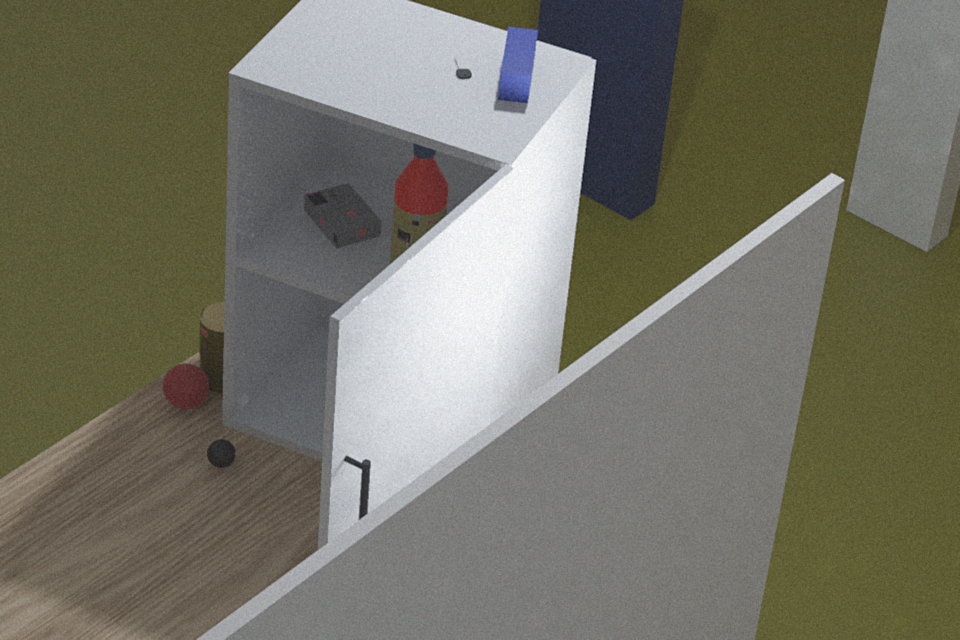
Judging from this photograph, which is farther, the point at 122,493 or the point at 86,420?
the point at 86,420

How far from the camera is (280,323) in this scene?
12.686 ft

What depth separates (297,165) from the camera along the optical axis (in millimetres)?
3732

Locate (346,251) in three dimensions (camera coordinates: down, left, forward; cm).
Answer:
(-9.3, 18.1, 365.7)

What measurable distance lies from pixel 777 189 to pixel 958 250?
41.2 cm

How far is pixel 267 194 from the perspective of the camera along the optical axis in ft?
12.018

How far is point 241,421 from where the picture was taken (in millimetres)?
3811

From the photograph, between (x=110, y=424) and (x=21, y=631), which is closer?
(x=21, y=631)

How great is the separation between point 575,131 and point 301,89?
37.5 cm

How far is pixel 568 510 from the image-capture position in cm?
324.3

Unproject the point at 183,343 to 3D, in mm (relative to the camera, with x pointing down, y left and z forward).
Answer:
(46, 581, 5295)

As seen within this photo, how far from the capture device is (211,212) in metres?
5.632

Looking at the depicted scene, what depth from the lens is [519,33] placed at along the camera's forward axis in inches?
137.65

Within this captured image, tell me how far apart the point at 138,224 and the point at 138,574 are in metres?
2.086

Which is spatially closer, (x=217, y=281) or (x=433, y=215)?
(x=433, y=215)

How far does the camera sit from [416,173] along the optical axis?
3.494m

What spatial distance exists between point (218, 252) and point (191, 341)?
11.48 inches
